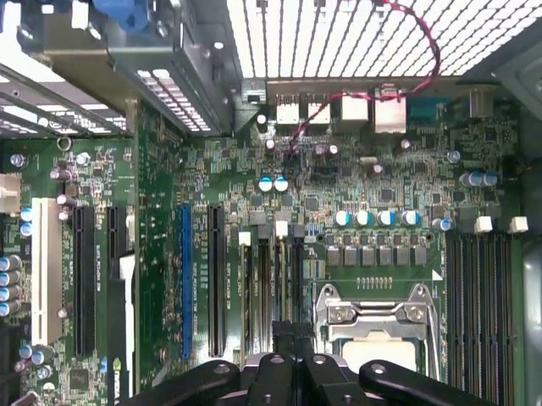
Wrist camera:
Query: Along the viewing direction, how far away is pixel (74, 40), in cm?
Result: 9.9 cm
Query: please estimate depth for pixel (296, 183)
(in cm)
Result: 20.6 cm
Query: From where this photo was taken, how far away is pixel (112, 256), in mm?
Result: 203 mm
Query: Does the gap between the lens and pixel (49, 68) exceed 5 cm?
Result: yes
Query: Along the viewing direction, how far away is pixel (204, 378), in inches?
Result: 3.9 in
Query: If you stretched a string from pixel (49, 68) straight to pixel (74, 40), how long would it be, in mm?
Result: 19 mm
